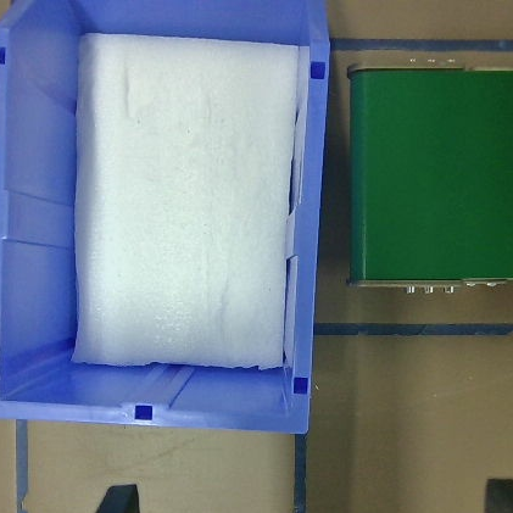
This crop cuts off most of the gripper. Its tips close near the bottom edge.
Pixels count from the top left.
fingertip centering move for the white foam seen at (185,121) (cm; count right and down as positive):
[-8, -16]
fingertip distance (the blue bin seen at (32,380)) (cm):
28
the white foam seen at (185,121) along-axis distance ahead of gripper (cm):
30
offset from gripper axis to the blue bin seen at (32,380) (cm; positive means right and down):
[-17, 3]
